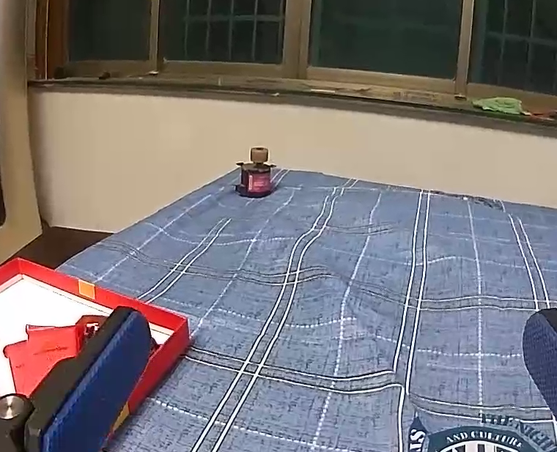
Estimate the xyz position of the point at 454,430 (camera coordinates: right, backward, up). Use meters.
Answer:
(0.142, -0.332, -0.177)

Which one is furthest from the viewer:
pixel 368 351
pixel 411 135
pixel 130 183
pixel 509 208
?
pixel 130 183

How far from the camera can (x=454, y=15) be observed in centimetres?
138.3

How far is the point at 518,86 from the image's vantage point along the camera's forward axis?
143.4 cm

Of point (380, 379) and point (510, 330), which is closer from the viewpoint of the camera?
point (380, 379)

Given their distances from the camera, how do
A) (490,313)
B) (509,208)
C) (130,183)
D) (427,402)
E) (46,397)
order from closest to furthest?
(46,397) → (427,402) → (490,313) → (509,208) → (130,183)

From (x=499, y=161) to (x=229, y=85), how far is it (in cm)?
102.1

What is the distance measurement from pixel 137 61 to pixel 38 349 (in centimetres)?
178.5

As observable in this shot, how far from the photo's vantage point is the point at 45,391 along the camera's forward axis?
0.08 meters

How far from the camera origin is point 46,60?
6.297ft

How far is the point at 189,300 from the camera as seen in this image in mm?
516

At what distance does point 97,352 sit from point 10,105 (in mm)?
2084

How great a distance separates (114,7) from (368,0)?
1171 millimetres

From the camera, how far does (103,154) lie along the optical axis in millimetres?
1950

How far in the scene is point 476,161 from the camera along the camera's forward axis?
1410 millimetres

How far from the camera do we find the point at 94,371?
0.09 metres

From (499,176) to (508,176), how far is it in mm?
32

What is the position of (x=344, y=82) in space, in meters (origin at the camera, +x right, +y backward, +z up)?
(0.242, -1.604, 0.533)

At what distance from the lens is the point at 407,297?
0.51 metres

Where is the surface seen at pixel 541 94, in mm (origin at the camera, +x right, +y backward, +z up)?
(944, -1379, 462)

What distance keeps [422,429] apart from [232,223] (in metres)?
0.45

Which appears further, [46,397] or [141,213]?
[141,213]

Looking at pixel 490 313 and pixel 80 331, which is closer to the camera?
pixel 80 331
